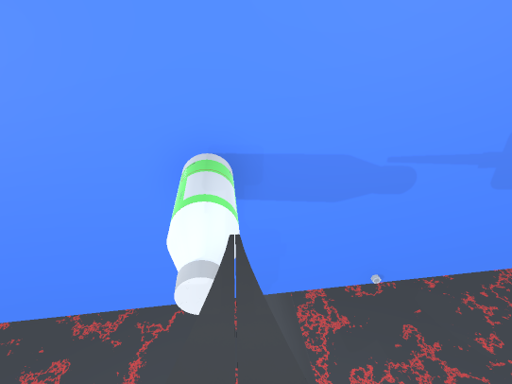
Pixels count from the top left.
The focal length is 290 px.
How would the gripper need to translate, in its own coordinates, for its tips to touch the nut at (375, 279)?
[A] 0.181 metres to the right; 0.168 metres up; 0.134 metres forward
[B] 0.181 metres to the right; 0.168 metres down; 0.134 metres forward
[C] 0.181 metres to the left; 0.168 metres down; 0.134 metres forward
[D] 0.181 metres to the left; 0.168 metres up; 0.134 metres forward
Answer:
[B]
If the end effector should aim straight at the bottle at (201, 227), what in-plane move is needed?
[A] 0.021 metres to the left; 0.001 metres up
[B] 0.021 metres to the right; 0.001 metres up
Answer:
[A]
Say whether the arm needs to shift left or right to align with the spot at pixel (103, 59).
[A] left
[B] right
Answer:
[A]
